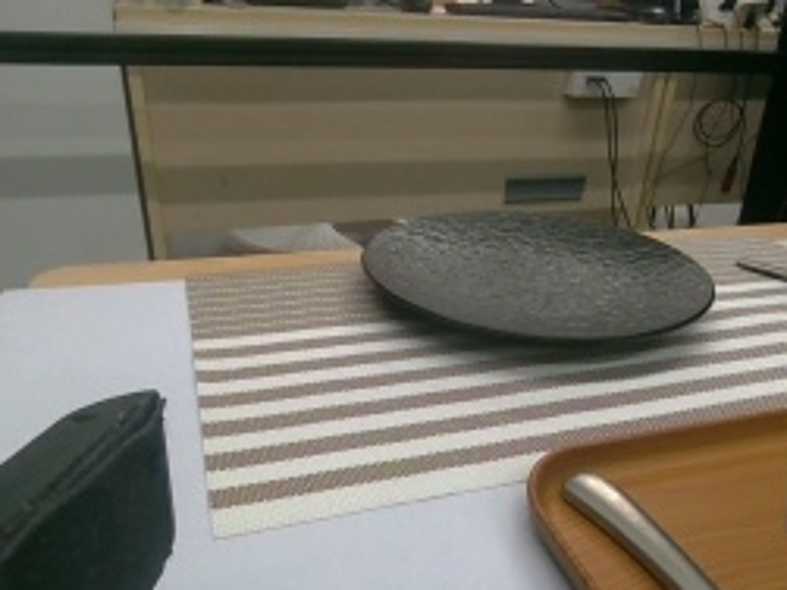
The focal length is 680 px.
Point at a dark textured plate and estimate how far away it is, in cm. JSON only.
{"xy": [518, 274], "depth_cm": 43.2}
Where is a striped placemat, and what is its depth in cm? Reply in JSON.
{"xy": [374, 409], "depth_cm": 30.1}
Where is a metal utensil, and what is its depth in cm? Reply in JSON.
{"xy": [597, 497], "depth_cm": 24.2}
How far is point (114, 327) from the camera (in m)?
0.360
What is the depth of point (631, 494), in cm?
25.2
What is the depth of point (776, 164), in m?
1.443
